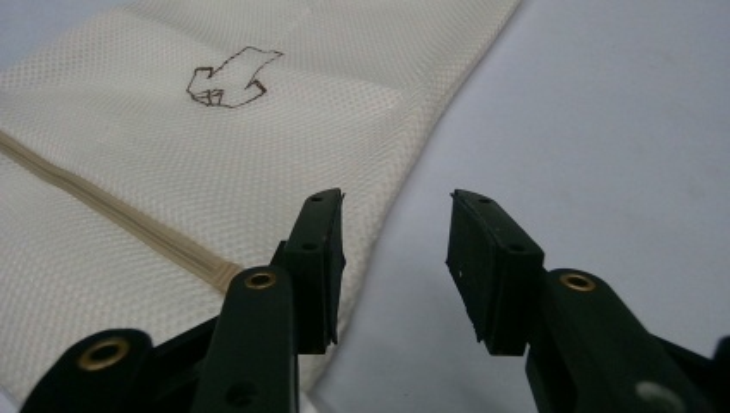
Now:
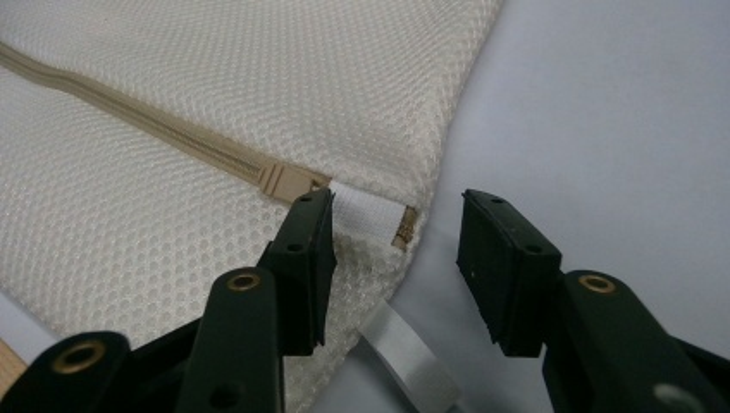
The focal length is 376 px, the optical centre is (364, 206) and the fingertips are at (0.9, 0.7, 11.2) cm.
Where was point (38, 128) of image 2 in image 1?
[36, 222]
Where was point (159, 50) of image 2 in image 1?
[147, 160]
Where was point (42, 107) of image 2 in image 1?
[42, 203]
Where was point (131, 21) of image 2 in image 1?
[128, 131]
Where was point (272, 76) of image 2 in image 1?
[237, 191]
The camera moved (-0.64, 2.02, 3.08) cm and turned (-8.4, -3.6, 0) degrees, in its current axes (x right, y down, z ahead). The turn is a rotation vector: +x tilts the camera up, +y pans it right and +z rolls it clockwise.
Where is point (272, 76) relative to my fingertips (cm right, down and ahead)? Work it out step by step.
In image 1: (237, 191)
Lens distortion: small
With the camera's turn undone = (237, 191) rotated by (8.4, 3.6, 0) degrees = (261, 136)
Parallax in y = 136 - 76 = 60 px
Pixels from centre = 136 - 206 = -70 px
Depth = (focal length · move down - pixels from centre · move ahead) / parallax = (376 · 2.02 - (-70) · 3.08) / 60 = (759.52 - (-215.6)) / 60 = 975.12 / 60 = 16.3 cm
Right of the camera = (x - centre x) · depth / focal length = (272 - 364) · 16.3 / 376 = -4.0 cm
Down from the camera = (y - centre y) · depth / focal length = (76 - 206) · 16.3 / 376 = -5.6 cm
Offset = (right, down, depth) - fingertips = (-4.0, -5.6, 16.3) - (0.9, 0.7, 11.2) = (-4.9, -6.3, 5.1) cm
Between the fingers? no
